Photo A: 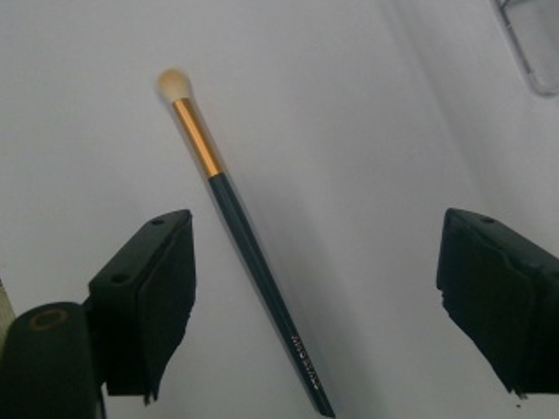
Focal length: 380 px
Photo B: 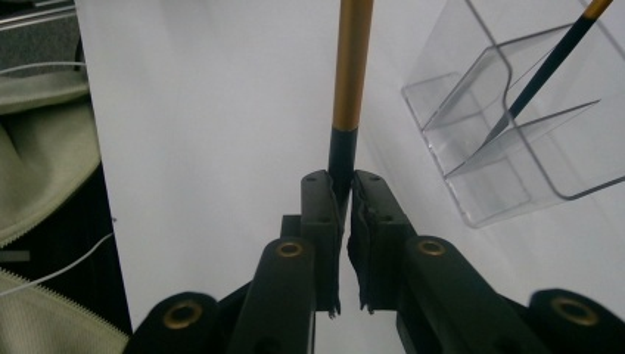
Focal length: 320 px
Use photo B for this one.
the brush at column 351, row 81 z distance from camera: 0.08 metres
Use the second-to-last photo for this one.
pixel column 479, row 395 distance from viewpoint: 0.16 metres
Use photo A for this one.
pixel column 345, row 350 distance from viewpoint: 0.16 metres
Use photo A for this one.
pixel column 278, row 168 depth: 0.16 metres
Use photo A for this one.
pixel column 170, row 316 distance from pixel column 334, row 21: 0.14 metres
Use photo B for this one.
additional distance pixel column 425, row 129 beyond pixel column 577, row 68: 0.07 metres
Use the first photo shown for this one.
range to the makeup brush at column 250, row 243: 0.16 metres
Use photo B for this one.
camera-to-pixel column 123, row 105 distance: 0.25 metres
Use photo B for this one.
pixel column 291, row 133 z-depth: 0.25 metres
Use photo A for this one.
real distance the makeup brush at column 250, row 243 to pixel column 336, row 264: 0.04 metres
